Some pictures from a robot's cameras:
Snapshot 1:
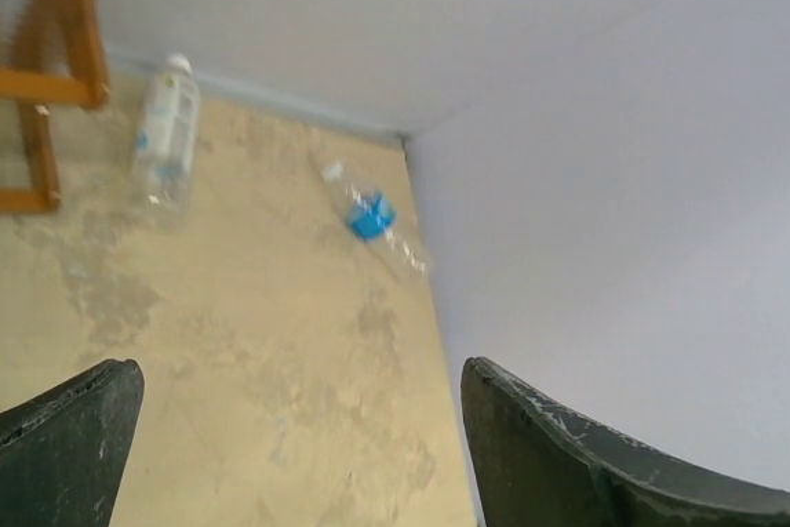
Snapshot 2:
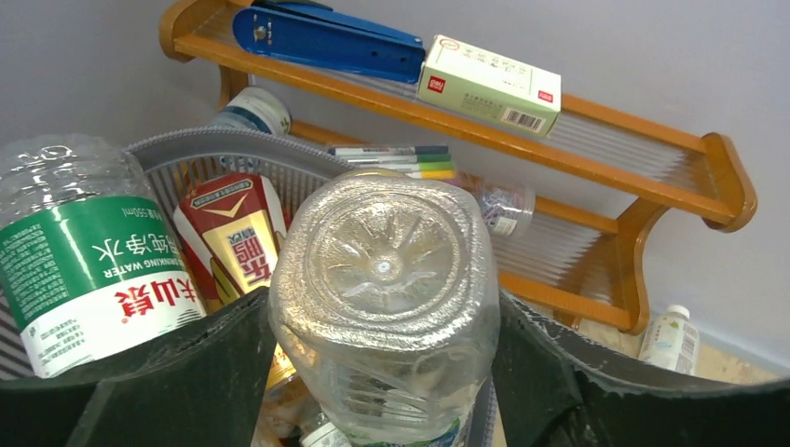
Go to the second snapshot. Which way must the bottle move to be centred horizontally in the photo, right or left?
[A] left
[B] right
[A]
